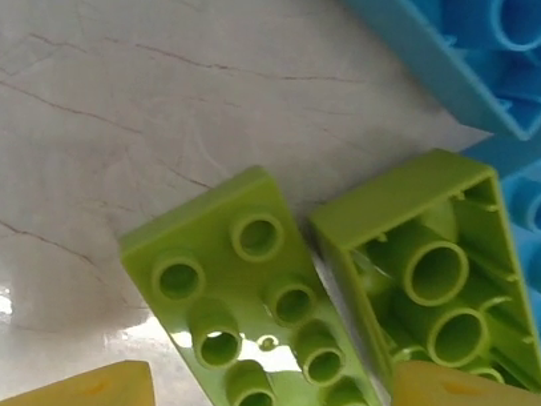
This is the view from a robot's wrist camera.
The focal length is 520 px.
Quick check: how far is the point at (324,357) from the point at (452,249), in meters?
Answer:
0.035 meters.
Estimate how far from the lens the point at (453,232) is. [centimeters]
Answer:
10.9 centimeters.
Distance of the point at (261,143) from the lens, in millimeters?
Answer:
103 millimeters.
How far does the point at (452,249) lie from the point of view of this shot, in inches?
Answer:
3.8 inches.
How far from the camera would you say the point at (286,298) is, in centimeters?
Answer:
10.4 centimeters.
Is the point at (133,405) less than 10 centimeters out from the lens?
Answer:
Yes.
